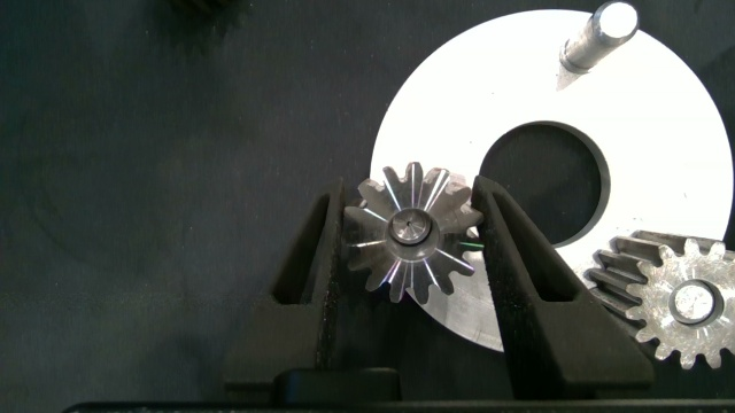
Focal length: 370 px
### I'd like the distance from the camera to the spot at pixel (93, 274).
0.176 metres

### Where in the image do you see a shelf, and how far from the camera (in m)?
shelf not found

### is the planetary gear at (410, 230) closer than 0.055 metres to the camera
no

### Where in the image do you see the white carrier disc, and how far from the camera (in m)?
(678, 126), 0.139 metres

